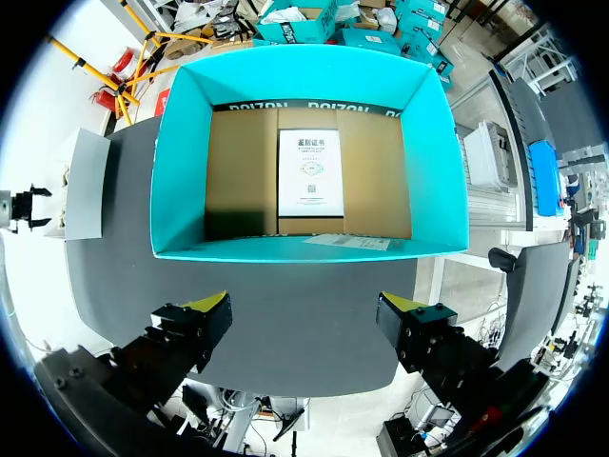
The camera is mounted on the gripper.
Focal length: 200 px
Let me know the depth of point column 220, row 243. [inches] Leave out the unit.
11.4

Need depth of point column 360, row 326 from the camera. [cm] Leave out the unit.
35.3

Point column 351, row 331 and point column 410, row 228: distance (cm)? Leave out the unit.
23.1

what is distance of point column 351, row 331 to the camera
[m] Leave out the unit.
0.353

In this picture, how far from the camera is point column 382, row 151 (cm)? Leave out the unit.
34.4

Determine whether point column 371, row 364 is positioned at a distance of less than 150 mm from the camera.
No

